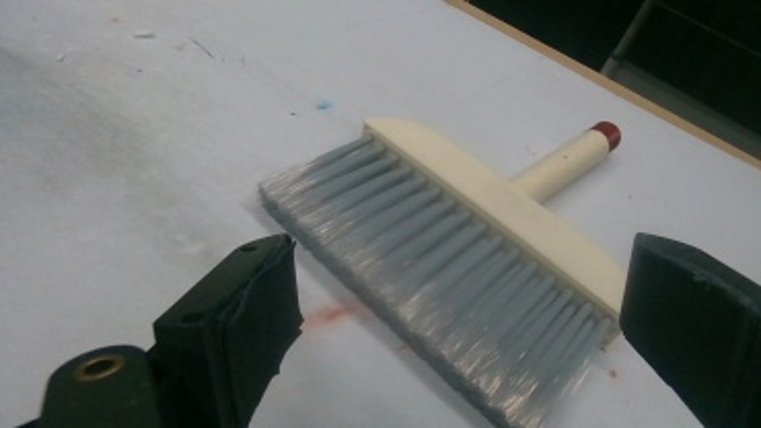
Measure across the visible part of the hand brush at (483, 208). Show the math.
Physical size ≈ 15.3 cm
Endpoints: (387, 117), (615, 333)
Apparent size = √((615 - 387)² + (333 - 117)²) = 314 px
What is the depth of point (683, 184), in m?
0.337
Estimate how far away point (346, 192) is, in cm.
20.1
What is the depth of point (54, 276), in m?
0.151
